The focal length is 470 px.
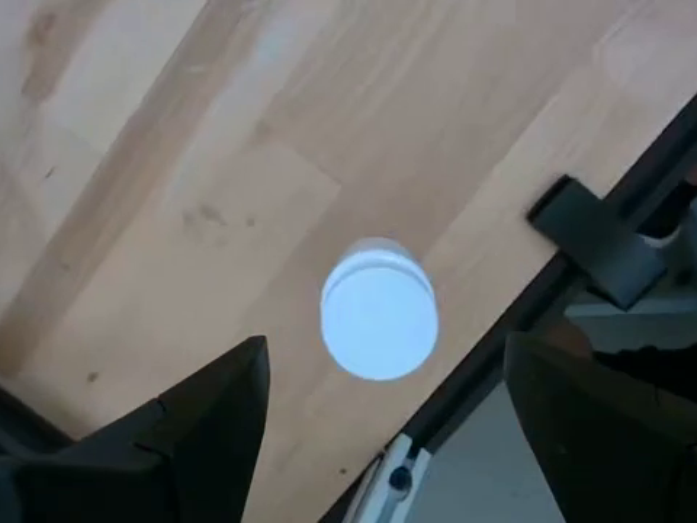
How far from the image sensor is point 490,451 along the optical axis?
0.223 metres

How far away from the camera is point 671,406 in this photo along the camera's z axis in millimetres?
68

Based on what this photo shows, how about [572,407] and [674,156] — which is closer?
[572,407]

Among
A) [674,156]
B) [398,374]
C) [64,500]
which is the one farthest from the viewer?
[674,156]

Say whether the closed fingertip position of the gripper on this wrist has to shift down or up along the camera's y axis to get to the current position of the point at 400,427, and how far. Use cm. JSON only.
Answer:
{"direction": "down", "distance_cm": 5.9}

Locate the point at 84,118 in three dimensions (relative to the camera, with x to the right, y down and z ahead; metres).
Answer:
(-0.119, -0.064, 0.209)

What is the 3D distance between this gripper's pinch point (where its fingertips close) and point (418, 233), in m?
0.107

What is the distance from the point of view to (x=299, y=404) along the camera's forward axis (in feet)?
0.737

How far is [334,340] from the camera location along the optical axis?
0.144 meters

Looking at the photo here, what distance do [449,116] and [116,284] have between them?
0.558 feet

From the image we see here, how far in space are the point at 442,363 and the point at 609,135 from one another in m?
0.122

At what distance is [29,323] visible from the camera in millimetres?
225

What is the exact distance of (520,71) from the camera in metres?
0.197

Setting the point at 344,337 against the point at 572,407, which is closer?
the point at 572,407

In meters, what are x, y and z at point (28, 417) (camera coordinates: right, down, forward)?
(-0.157, 0.077, 0.225)

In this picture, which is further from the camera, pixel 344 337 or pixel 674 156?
pixel 674 156

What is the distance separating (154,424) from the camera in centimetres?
6.4

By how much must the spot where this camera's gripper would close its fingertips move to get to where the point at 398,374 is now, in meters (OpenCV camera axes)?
(0.007, 0.014, 0.034)

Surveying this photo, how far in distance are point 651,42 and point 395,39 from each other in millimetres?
104

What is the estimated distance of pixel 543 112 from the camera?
0.199 meters

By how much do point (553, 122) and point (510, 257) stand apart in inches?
2.34

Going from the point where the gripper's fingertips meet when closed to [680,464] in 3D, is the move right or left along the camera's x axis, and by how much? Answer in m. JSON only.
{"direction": "right", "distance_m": 0.033}

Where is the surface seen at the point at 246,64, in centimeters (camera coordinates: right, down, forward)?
(-4.4, -8.5, 20.2)

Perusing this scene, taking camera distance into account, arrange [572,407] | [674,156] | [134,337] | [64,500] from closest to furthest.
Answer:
[64,500]
[572,407]
[674,156]
[134,337]

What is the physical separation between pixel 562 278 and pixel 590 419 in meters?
0.144

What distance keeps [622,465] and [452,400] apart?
0.512ft

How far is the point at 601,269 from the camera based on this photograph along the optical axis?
7.89 inches
